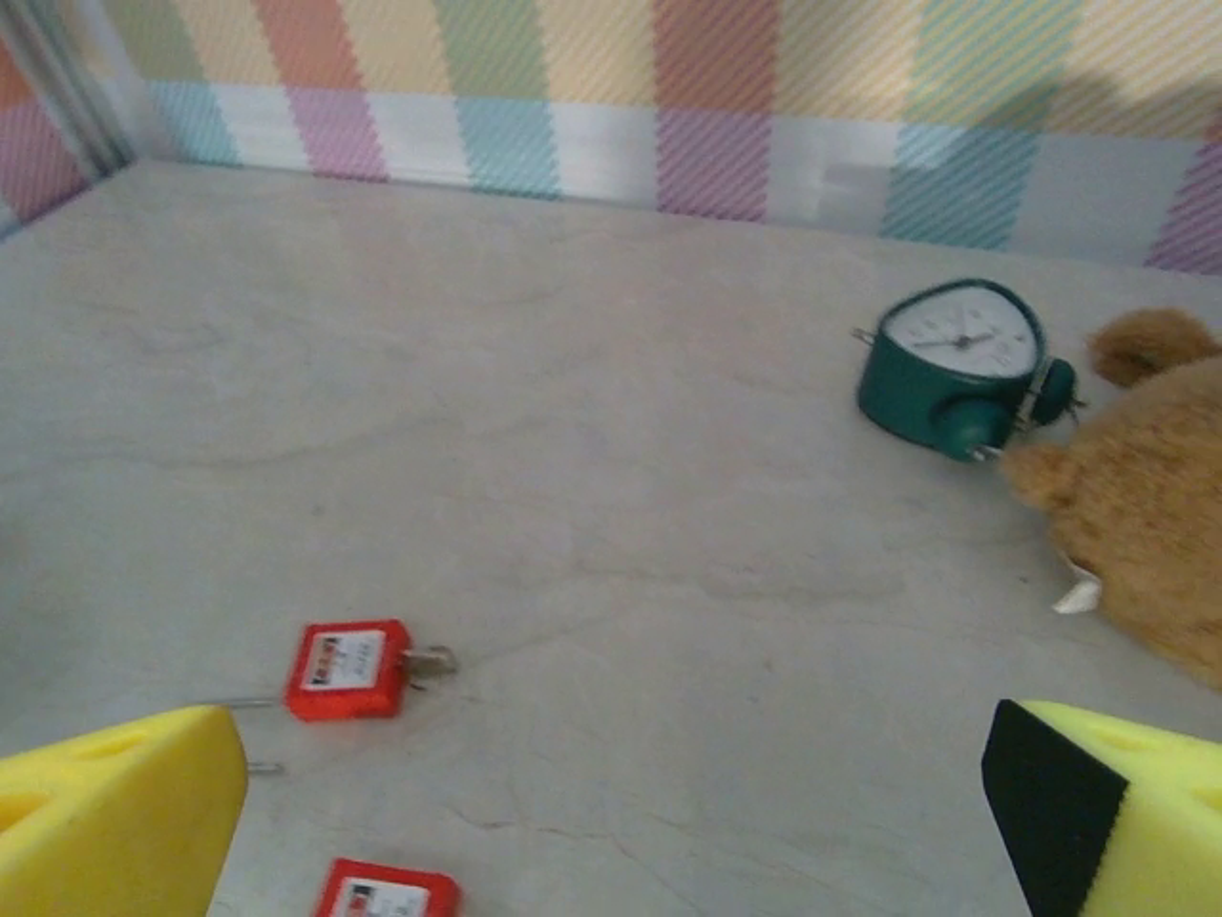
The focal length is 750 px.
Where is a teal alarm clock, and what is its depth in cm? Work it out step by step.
Pixel: (955, 365)
Edges: (913, 294), (1000, 452)
Apparent size = √((1000 - 913)² + (452 - 294)²) = 180 px
Real size ≈ 9.6 cm
Distance = focal length × real size / apparent size = 750 × 9.6 / 180 = 40.0 cm
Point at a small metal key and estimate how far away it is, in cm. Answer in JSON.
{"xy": [430, 661], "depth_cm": 33.7}
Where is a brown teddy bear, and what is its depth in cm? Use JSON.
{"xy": [1146, 518], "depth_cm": 27.6}
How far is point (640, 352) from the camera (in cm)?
48.2
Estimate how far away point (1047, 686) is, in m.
0.308
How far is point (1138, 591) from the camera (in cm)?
29.1
